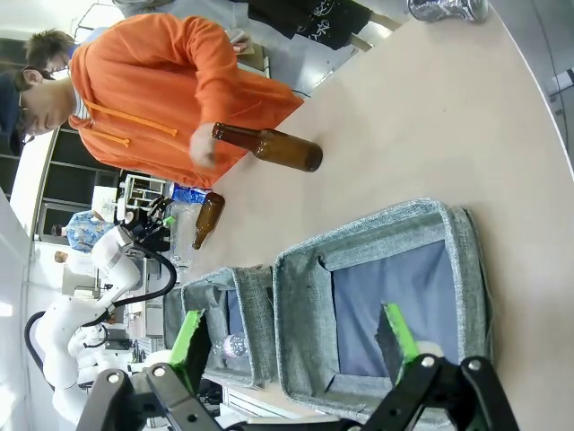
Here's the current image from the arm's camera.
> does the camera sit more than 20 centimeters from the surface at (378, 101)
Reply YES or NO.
YES
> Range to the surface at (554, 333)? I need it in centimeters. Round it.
Around 22 centimeters
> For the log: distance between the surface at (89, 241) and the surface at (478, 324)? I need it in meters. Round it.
Around 4.86 meters
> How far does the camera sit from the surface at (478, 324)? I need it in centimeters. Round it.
Around 25 centimeters
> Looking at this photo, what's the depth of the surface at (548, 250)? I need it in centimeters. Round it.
Around 24 centimeters
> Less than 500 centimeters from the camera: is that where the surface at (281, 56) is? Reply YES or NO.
YES
